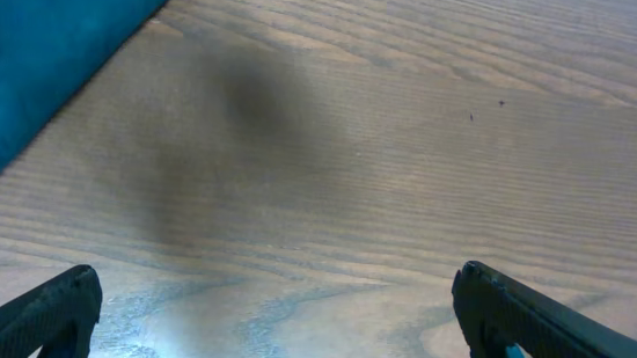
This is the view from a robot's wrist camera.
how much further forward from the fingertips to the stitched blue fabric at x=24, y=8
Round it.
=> 19 centimetres
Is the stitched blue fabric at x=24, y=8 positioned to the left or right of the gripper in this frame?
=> Left
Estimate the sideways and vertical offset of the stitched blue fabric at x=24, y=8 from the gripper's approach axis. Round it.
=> Left: 17 centimetres and up: 5 centimetres
